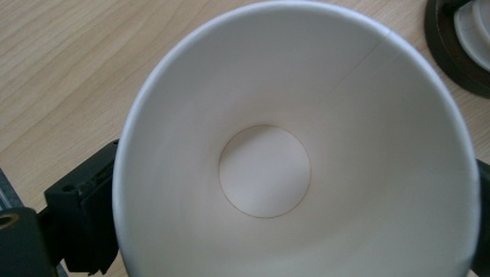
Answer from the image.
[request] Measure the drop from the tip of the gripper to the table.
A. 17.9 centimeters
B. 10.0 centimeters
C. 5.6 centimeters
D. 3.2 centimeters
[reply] C. 5.6 centimeters
